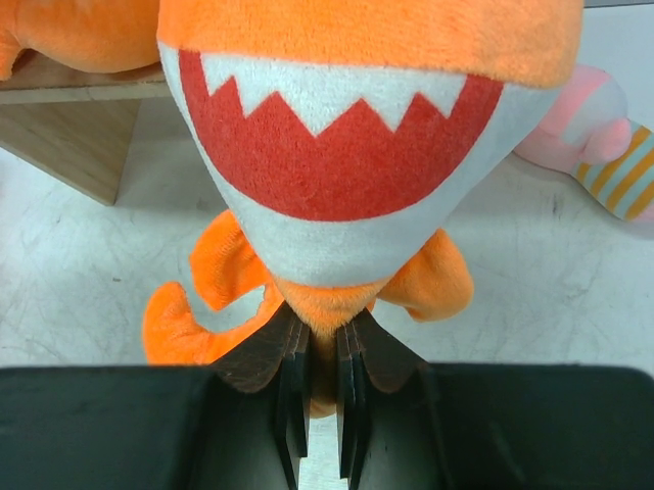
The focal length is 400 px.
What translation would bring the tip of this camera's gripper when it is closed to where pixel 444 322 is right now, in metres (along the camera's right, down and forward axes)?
(0.118, 0.057, 0.237)

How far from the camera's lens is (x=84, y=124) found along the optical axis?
0.440m

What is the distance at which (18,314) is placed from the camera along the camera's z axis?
46.9 centimetres

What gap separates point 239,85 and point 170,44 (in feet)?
0.088

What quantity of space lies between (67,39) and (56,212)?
1.154 ft

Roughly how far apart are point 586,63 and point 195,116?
1.642 ft

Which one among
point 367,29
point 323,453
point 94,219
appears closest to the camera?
point 367,29

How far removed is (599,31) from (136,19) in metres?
0.489

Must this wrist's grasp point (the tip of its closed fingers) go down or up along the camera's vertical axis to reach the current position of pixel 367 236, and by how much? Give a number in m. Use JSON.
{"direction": "up", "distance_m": 0.020}

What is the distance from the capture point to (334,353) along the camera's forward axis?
0.112 metres

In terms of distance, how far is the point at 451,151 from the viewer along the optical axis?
0.275ft

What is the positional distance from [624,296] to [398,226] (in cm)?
38.1

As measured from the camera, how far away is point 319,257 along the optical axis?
0.317 feet

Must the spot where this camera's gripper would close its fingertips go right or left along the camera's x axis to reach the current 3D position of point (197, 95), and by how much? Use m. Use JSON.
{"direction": "left", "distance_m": 0.027}

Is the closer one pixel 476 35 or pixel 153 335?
pixel 476 35

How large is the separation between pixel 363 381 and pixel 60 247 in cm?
53.2

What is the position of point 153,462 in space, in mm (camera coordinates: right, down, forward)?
(-12, 16, 28)

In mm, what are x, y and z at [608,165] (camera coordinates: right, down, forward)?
(244, -67, 343)

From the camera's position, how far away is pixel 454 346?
379 millimetres

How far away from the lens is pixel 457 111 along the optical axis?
0.079m

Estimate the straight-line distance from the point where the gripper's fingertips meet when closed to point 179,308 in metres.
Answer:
0.054

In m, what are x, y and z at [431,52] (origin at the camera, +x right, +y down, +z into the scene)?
(0.020, -0.036, 0.075)

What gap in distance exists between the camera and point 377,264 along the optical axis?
0.100 metres

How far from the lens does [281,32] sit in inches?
3.10

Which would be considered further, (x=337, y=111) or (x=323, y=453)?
(x=323, y=453)

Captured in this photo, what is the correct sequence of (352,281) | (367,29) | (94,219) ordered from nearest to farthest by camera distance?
(367,29) → (352,281) → (94,219)
